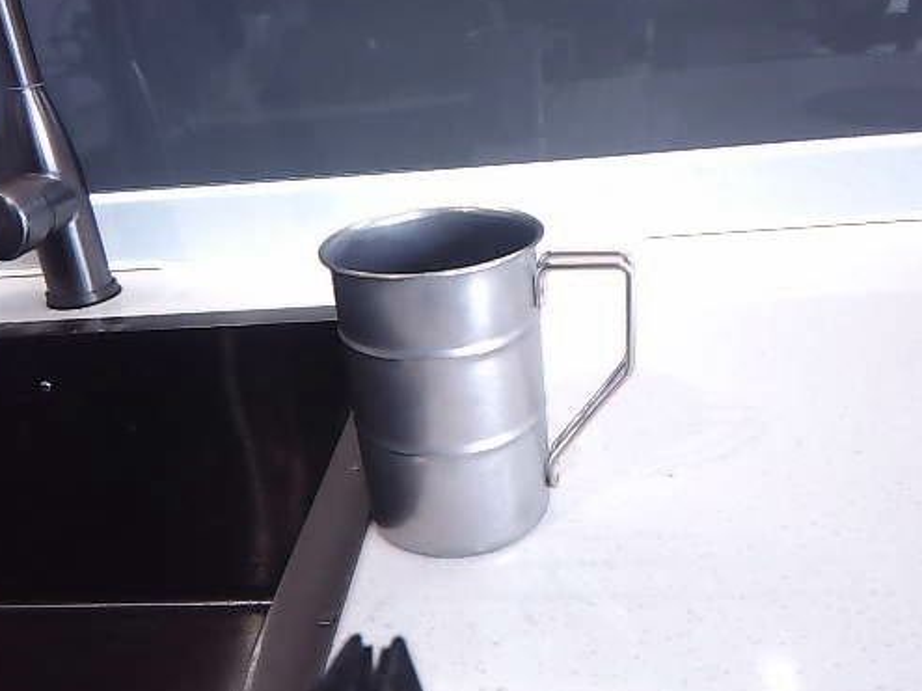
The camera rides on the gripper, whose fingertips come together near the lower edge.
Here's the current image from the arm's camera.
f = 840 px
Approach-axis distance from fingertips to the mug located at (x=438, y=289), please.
roughly 14.5 cm

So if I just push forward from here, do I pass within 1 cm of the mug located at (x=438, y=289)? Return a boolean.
false

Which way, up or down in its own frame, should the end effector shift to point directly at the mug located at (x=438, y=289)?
down

